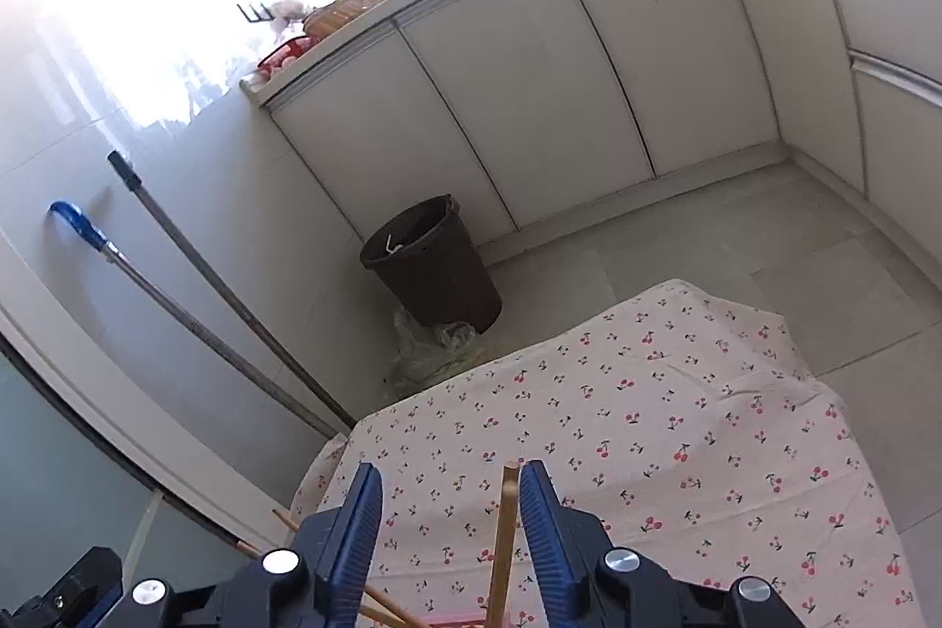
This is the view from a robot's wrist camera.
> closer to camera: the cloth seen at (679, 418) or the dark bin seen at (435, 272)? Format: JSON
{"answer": "cloth"}
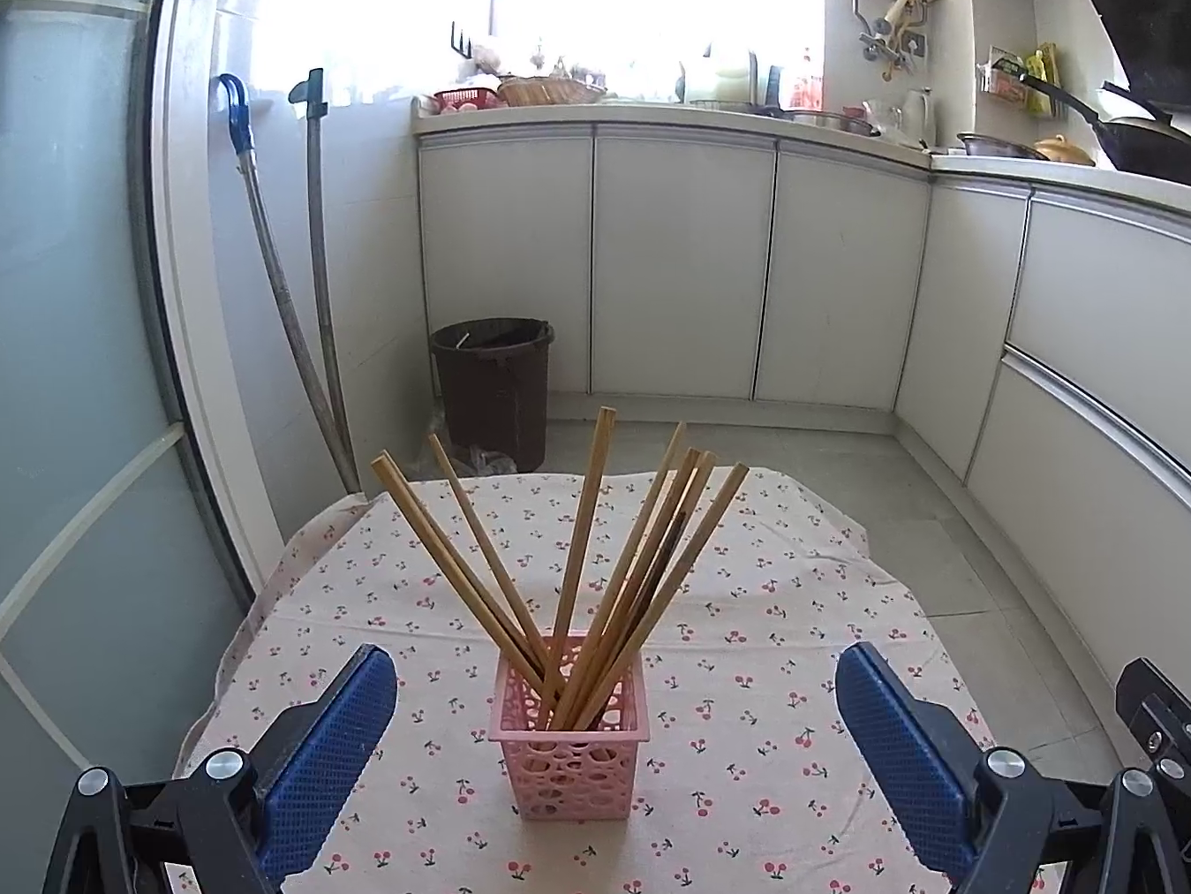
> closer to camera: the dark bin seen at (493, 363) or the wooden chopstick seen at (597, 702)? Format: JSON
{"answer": "wooden chopstick"}
